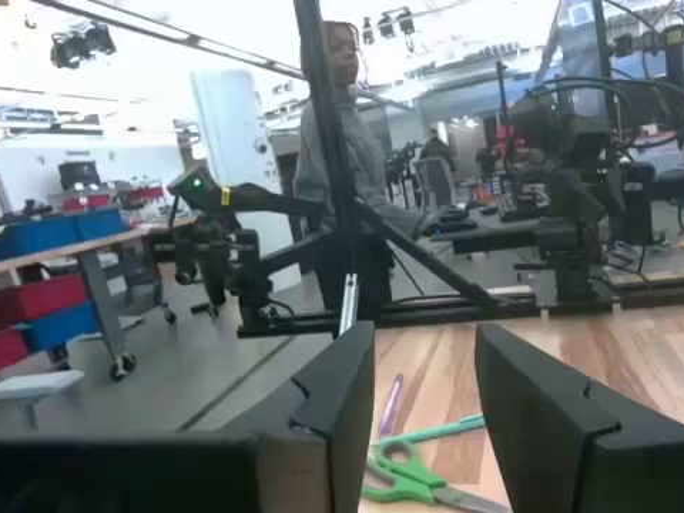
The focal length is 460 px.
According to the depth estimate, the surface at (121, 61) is 4.75 meters from the camera.
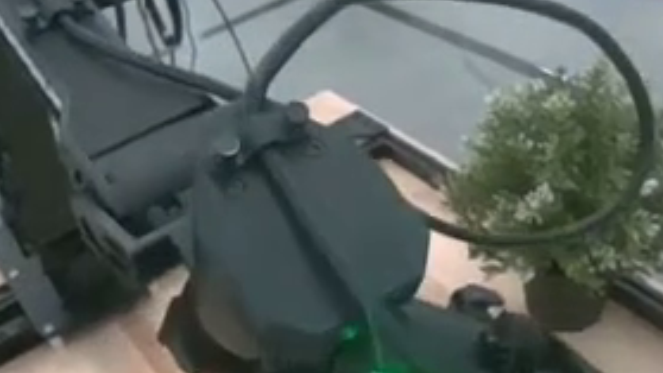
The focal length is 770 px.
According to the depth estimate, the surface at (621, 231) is 0.54 meters from the camera.
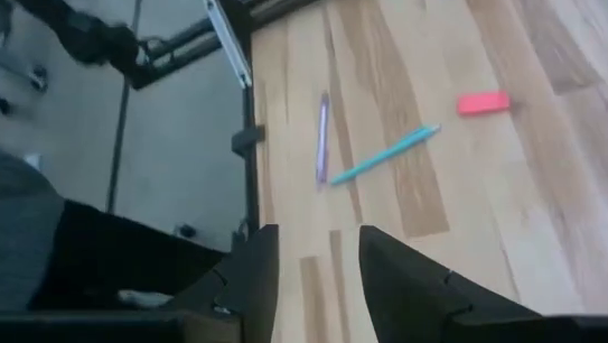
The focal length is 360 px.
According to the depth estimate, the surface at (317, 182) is 0.48 meters from the camera.
